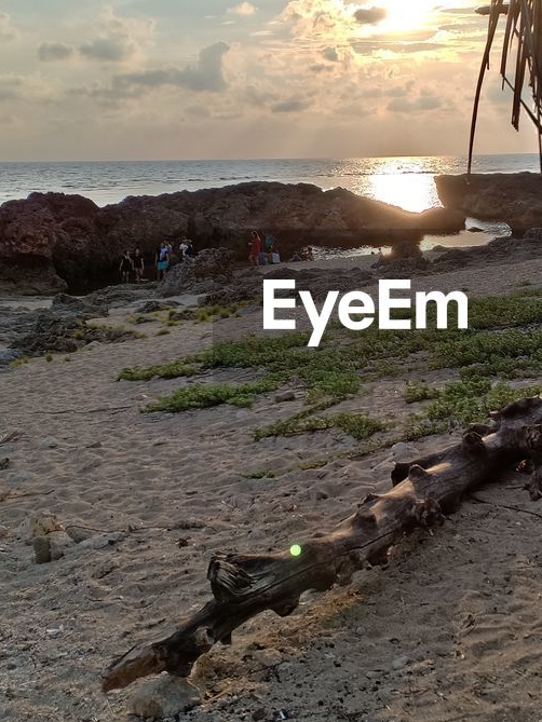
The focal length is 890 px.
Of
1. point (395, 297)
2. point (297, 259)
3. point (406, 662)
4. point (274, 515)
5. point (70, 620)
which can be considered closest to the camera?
point (406, 662)

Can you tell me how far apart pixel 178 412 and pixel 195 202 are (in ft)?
82.5

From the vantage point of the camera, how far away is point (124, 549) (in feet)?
22.0

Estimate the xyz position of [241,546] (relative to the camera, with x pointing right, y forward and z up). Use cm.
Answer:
(-20, 642, -130)

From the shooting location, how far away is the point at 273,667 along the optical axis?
4808 millimetres

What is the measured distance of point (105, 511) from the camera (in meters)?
7.64

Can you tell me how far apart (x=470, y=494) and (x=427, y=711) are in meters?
2.37

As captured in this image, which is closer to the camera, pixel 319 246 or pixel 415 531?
pixel 415 531

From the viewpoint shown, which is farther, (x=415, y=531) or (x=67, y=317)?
(x=67, y=317)

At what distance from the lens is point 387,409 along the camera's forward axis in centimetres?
925

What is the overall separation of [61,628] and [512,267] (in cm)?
1786

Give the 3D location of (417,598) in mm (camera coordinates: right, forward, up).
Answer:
(866, 5240, -1391)

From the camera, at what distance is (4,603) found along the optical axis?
20.3 ft

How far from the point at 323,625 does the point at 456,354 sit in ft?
20.3

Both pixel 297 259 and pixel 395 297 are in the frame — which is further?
pixel 297 259

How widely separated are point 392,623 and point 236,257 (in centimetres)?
2834

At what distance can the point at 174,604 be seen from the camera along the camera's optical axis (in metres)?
5.72

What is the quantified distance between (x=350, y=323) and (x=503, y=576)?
10.0 meters

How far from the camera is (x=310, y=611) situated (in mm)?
5342

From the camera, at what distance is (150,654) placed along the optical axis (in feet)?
15.3

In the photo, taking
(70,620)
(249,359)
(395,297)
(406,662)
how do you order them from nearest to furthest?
(406,662)
(70,620)
(249,359)
(395,297)

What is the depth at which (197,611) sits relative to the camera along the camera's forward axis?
16.5 feet

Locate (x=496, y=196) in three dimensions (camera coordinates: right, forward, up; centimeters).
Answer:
(1083, 4139, 790)
